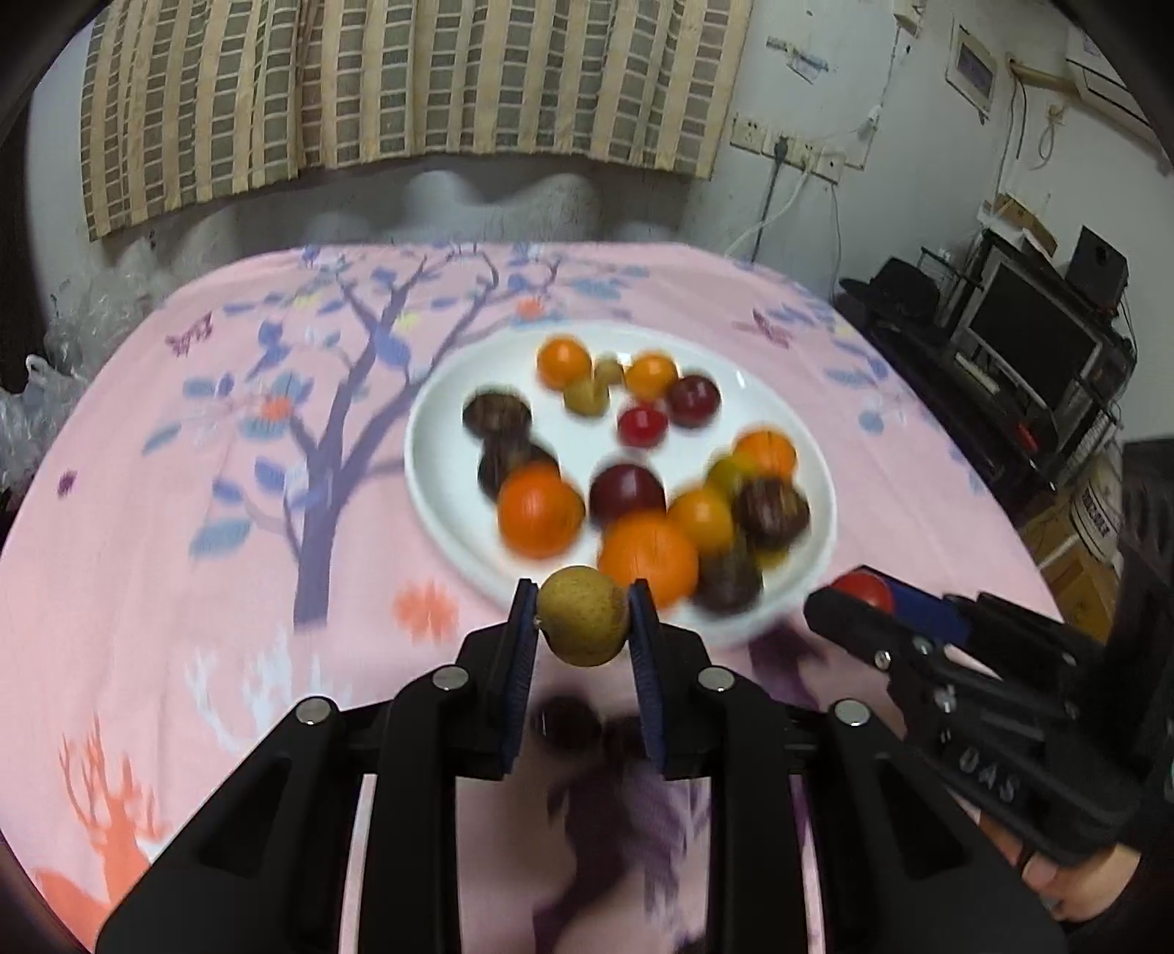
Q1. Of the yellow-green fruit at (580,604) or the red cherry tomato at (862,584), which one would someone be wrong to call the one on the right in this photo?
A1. the yellow-green fruit

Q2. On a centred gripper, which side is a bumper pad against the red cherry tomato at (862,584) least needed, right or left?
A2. left

